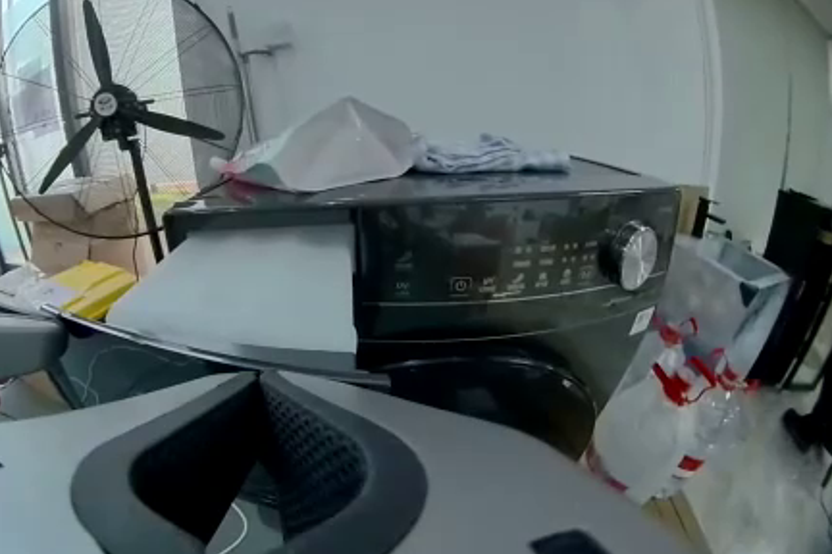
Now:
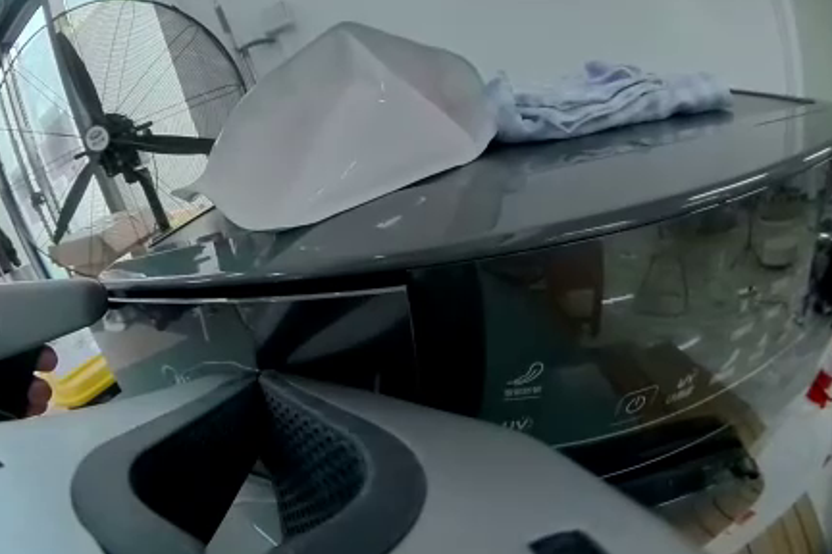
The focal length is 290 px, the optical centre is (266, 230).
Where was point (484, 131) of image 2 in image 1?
[406, 163]
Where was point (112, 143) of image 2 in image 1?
[118, 111]
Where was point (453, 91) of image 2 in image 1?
[394, 140]
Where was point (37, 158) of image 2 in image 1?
[6, 109]
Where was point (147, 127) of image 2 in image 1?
[147, 104]
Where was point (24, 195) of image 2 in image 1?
out of view
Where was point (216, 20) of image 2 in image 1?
[227, 24]
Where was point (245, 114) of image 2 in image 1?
[299, 134]
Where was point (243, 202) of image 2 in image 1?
[291, 175]
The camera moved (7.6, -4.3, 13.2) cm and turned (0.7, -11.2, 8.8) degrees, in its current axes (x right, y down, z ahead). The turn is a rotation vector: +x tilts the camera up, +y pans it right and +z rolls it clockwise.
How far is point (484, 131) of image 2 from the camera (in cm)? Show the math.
In image 1: (406, 163)
Lens distortion: too large to triangulate
Depth by eye: about 14.6 cm
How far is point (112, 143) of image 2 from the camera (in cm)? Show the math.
In image 1: (118, 111)
Lens distortion: too large to triangulate
Depth by eye: about 66.4 cm
